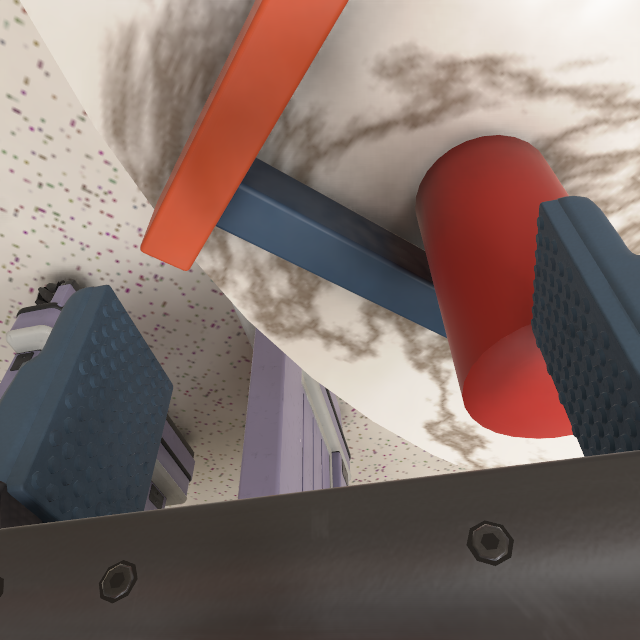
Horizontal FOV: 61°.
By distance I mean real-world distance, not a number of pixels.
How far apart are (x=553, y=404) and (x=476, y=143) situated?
0.343 ft

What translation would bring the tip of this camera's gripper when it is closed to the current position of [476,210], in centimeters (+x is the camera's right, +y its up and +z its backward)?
(5.0, 3.3, -5.1)

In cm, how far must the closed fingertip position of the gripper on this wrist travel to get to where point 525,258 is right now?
6.4

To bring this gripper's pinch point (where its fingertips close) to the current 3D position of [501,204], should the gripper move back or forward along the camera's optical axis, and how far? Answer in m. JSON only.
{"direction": "forward", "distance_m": 0.047}

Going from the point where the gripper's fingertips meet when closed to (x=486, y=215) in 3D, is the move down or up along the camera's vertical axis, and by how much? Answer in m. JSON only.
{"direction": "up", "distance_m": 0.031}

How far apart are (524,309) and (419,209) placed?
0.09 metres

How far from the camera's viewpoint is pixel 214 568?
0.208ft

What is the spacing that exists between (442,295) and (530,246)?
0.03m

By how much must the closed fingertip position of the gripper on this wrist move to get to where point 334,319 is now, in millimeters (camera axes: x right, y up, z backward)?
(5, -3, -146)

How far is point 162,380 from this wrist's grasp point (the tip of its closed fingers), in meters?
0.05

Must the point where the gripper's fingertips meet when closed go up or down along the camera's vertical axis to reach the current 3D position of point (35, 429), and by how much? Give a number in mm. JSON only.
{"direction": "down", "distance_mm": 22}

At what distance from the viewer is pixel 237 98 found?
0.541ft

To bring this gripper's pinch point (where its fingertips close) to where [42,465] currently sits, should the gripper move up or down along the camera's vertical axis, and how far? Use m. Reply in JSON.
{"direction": "down", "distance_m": 0.028}

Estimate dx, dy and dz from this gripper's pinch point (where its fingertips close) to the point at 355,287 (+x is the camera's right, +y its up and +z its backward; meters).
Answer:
(0.013, 0.010, -0.097)

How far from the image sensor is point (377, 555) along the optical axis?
60 millimetres

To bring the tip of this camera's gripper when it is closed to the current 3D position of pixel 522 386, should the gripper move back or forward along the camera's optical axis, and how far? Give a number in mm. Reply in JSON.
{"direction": "forward", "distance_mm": 23}

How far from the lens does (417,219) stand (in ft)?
0.76

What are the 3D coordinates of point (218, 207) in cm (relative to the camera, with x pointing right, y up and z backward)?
(-3.5, 3.9, -19.1)

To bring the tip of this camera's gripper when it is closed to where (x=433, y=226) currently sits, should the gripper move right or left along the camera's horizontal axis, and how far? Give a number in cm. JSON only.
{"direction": "right", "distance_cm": 3.9}

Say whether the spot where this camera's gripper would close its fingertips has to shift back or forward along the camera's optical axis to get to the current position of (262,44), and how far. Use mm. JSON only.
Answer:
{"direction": "forward", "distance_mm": 23}
